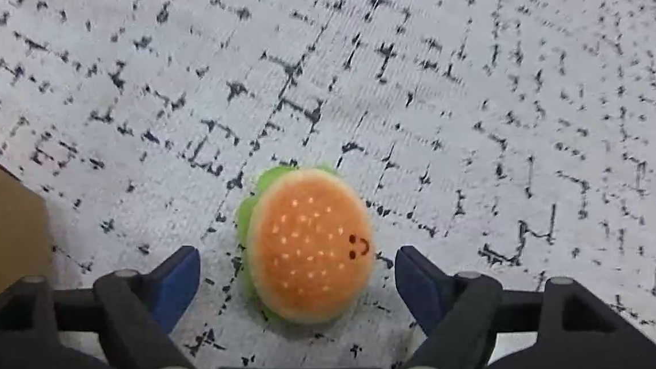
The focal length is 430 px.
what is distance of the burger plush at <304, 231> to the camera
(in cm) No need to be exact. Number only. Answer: 15
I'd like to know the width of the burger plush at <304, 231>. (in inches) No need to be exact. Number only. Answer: 2
